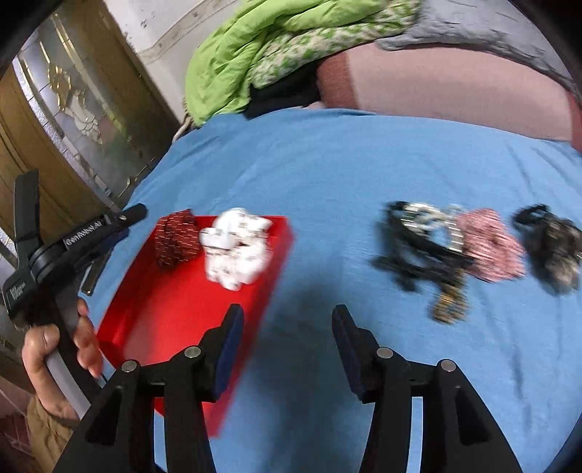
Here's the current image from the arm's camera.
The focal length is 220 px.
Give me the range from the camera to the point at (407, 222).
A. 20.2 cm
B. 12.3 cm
A.
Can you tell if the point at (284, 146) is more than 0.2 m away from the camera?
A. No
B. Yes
B.
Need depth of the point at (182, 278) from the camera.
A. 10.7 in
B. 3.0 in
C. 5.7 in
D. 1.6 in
A.
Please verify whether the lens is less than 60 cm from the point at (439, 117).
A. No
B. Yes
B.
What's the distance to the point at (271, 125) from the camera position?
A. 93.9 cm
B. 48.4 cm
B.
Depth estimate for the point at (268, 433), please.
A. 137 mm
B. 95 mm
A.
